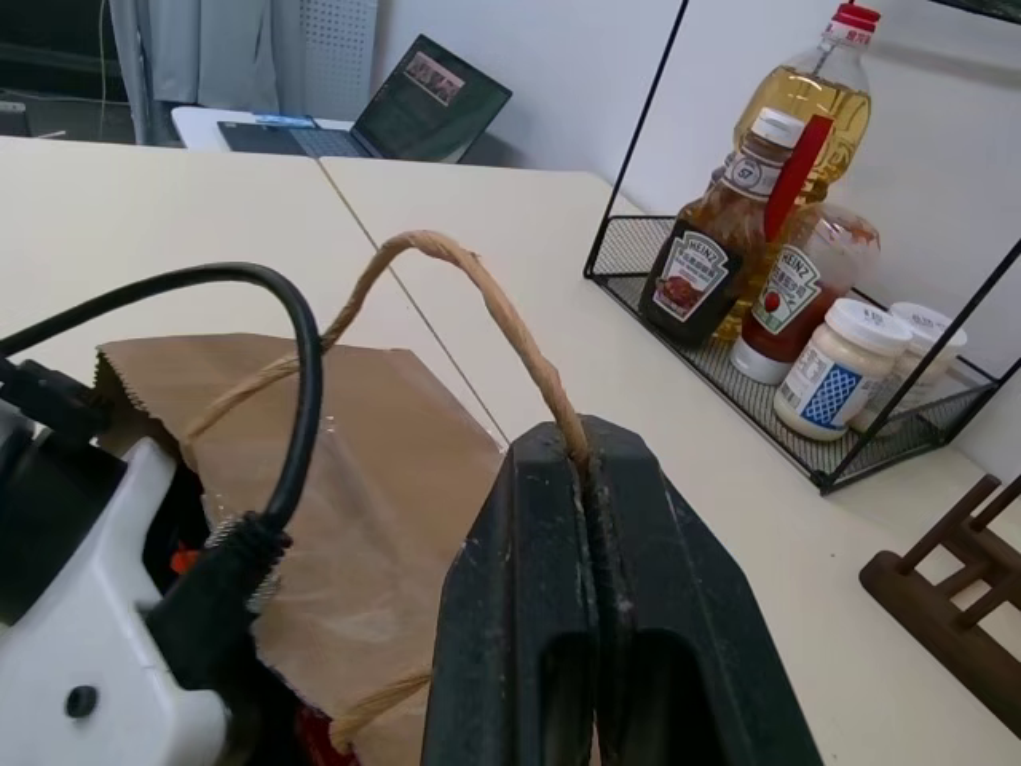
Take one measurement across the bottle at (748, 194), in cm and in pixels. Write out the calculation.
Real size: about 18.5 cm
Edge pixels: (660, 328), (798, 121)
Apparent size = sqrt((798 - 660)^2 + (328 - 121)^2) = 249 px
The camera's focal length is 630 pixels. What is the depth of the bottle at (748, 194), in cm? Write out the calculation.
Depth = focal length * real size / apparent size = 630 * 18.5 / 249 = 46.8 cm
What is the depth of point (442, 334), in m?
0.462
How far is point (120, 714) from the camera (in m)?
0.115
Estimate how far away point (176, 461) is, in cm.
16.2
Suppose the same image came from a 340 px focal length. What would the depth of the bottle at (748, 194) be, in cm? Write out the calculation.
Depth = focal length * real size / apparent size = 340 * 18.5 / 249 = 25.3 cm
